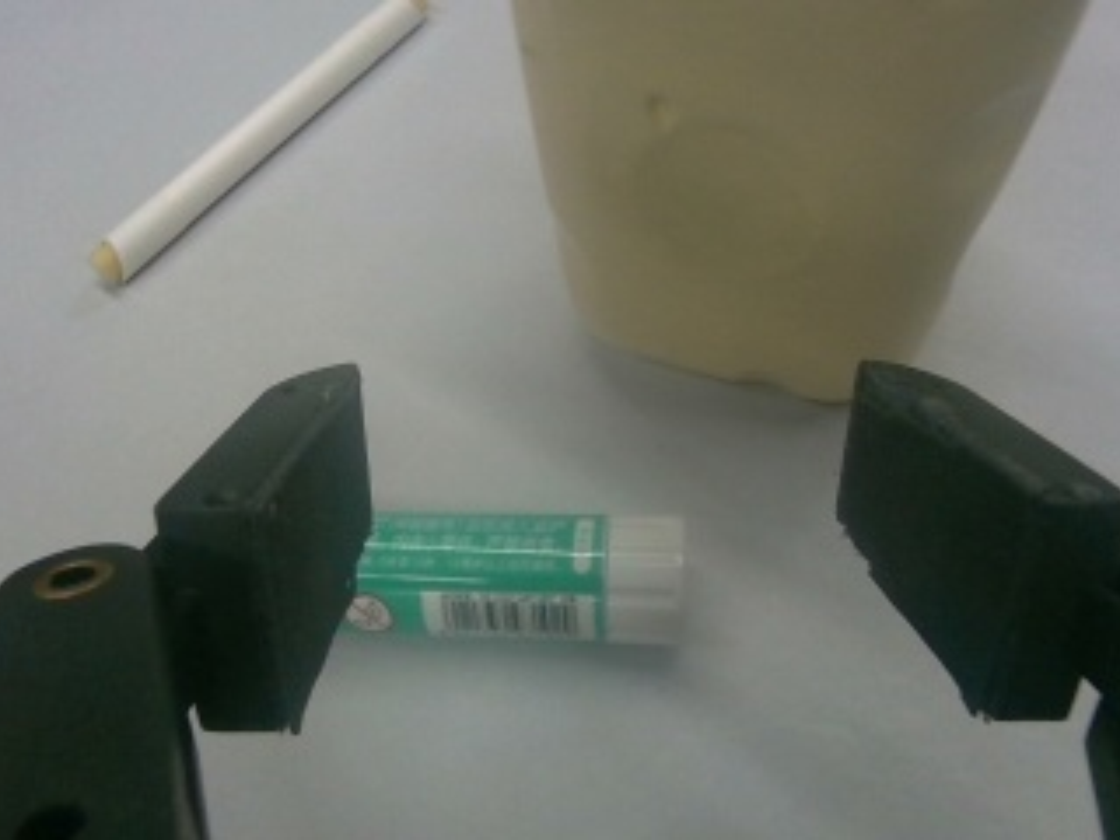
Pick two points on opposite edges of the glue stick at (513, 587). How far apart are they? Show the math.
Physical size: about 2.3 cm
Opposite edges: (511, 639), (516, 516)
Size in the image = sqrt((516 - 511)^2 + (639 - 516)^2) = 123 px
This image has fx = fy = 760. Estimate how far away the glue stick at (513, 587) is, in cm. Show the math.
Depth = focal length * physical size / size in the image = 760 * 2.3 / 123 = 14.2 cm
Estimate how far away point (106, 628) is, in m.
0.06
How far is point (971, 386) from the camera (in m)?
0.17
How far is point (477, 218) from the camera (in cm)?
22.1
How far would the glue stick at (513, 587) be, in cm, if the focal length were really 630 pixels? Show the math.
Depth = focal length * physical size / size in the image = 630 * 2.3 / 123 = 11.8 cm
